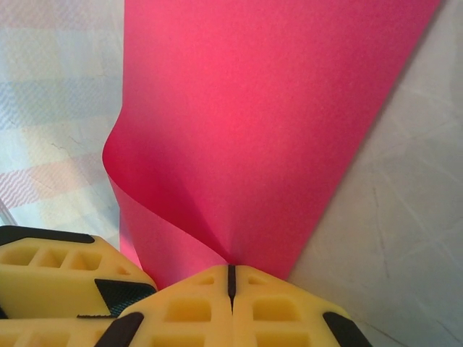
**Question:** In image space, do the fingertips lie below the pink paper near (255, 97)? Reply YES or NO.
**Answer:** YES.

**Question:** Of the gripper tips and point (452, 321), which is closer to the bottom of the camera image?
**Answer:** Point (452, 321).

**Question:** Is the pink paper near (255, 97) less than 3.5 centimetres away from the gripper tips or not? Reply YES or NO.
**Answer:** NO.

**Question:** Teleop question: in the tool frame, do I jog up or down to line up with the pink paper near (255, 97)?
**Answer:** Up.

